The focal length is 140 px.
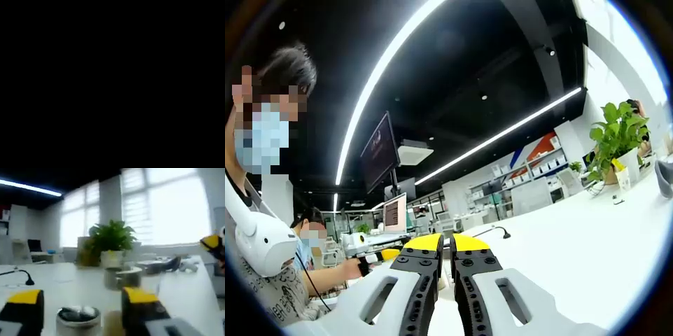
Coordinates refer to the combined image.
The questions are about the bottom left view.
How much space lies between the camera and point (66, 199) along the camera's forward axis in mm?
4212

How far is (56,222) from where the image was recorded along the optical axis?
4535 mm

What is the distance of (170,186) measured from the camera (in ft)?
7.347

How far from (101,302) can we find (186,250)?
2.158 metres

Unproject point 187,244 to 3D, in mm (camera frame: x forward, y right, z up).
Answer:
(2122, 1285, 75)

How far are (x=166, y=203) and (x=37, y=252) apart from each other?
9.941 feet

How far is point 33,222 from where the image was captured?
4.754 meters

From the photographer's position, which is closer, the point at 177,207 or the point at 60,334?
the point at 60,334

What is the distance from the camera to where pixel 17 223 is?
165.29 inches

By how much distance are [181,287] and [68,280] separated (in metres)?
0.484

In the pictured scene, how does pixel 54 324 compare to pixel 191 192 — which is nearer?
pixel 54 324

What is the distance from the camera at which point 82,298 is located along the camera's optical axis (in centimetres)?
40.6

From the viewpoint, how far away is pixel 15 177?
284.1 centimetres

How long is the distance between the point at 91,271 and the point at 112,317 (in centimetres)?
73.5

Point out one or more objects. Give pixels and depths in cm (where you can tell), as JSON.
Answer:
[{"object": "glass seasoning bottle", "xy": [79, 322]}, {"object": "potted plant", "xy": [112, 242], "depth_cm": 106.5}]

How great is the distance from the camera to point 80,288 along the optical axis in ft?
1.676

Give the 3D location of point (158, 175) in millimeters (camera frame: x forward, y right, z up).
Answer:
(2349, 978, 1443)
